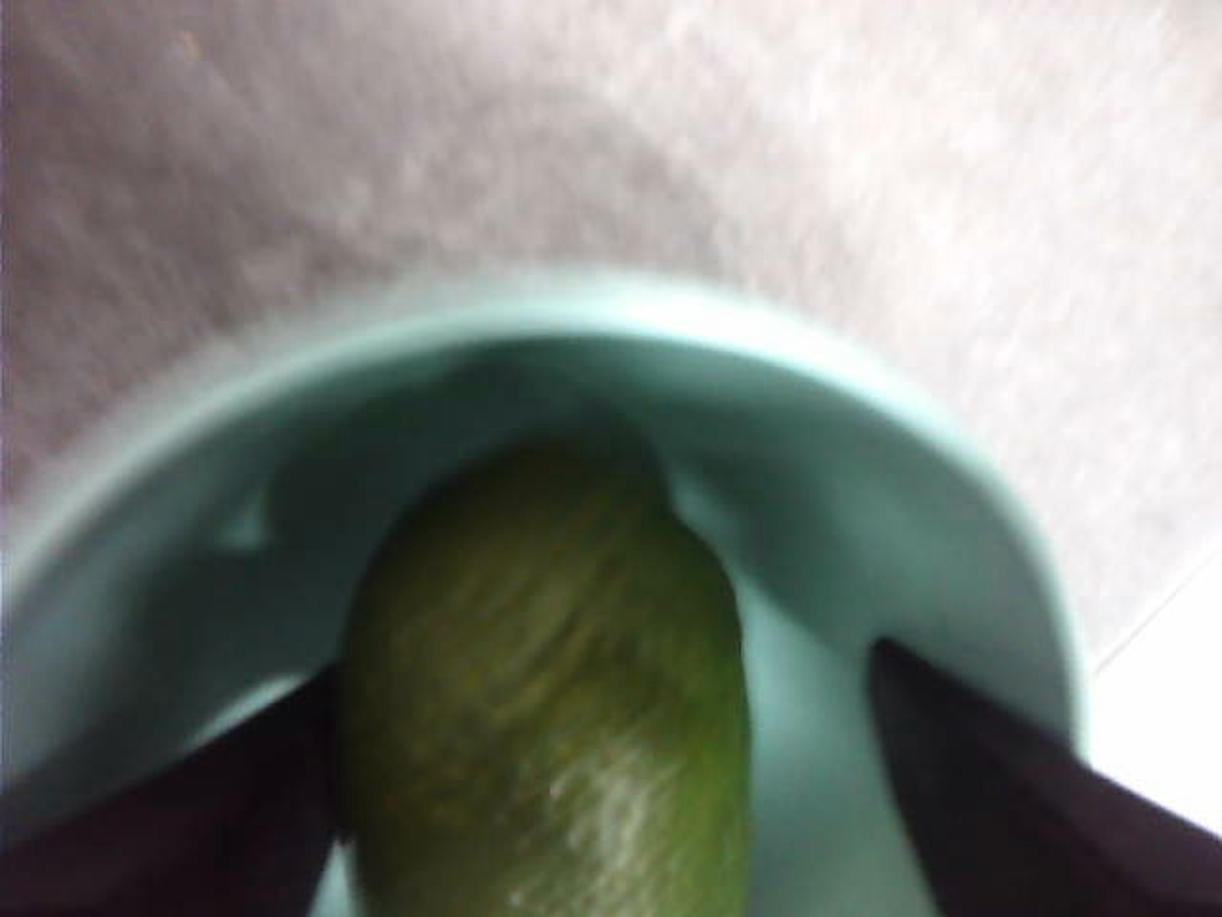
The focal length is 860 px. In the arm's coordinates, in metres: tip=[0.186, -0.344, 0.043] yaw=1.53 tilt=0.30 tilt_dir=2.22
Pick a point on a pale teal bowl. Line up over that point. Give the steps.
Pale teal bowl: at (575, 325)
Where the gripper would land: (632, 667)
Error right in the picture ≈ -0.006 m
Error up in the picture ≈ 0.048 m
Picture right, in the arm's axes = (cos(yaw), sin(yaw)) = (cos(1.53), sin(1.53)) = (0.041, 0.999)
Picture up, in the arm's axes = (-sin(yaw), cos(yaw)) = (-0.999, 0.041)
Move = error right × picture right + error up × picture up = -0.006 × (0.041, 0.999) + 0.048 × (-0.999, 0.041) = (-0.048, -0.004) m
New position = tip + move = (0.186, -0.344) + (-0.048, -0.004) = (0.138, -0.348) m
Length of the move = √((-0.048)² + (-0.004)²) = 0.048 m
Lined up to begin with (within 0.02 m)? 0.048 ≥ 0.02, so no
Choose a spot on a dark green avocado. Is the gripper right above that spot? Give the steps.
Dark green avocado: at (547, 705)
Where the gripper would land: (632, 667)
Error right in the picture ≈ -0.017 m
Error up in the picture ≈ 0.012 m (as if seen from straight overhead; perspective puts the point's pixel below the landing spot)
Picture right, in the arm's axes = (cos(yaw), sin(yaw)) = (cos(1.53), sin(1.53)) = (0.041, 0.999)
Picture up, in the arm's axes = (-sin(yaw), cos(yaw)) = (-0.999, 0.041)
Move = error right × picture right + error up × picture up = -0.017 × (0.041, 0.999) + 0.012 × (-0.999, 0.041) = (-0.013, -0.016) m
New position = tip + move = (0.186, -0.344) + (-0.013, -0.016) = (0.173, -0.360) m
Length of the move = √((-0.013)² + (-0.016)²) = 0.021 m
Lined up (within 0.02 m)? 0.021 ≥ 0.02, so no
